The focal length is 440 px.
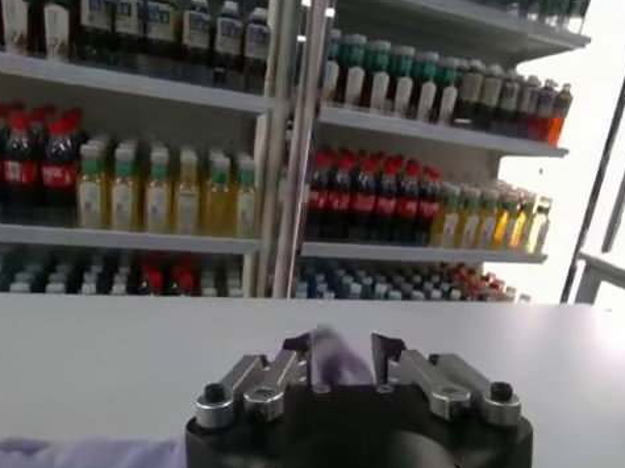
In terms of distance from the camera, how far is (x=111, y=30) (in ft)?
3.203

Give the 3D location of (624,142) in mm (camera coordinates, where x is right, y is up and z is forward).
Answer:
(1609, 470, 2212)

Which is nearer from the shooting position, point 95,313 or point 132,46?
point 95,313

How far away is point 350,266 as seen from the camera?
1456 millimetres

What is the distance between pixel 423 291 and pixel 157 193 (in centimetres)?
87.0

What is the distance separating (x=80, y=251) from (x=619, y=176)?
8.256 ft

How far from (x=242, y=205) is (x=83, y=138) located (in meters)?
0.420

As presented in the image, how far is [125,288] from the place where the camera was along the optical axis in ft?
3.604

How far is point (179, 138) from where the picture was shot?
1353mm

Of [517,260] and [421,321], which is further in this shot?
[517,260]

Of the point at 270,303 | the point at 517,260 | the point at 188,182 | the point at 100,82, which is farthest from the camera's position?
the point at 517,260

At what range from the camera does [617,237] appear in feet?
7.764

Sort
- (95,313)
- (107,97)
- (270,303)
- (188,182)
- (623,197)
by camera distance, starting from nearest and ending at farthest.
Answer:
(95,313) → (270,303) → (188,182) → (107,97) → (623,197)

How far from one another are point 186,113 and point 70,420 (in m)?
1.148

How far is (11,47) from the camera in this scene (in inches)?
36.32

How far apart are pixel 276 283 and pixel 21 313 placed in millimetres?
633

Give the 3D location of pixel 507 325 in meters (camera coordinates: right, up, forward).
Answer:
(0.300, -0.141, 0.660)

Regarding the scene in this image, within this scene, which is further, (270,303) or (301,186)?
(301,186)

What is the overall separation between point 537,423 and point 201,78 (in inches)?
38.63

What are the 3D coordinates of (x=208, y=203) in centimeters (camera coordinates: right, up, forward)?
(-26.1, 7.7, 109.7)

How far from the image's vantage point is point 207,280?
3.956 feet

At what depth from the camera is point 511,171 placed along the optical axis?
1.679m

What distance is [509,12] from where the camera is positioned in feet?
4.257
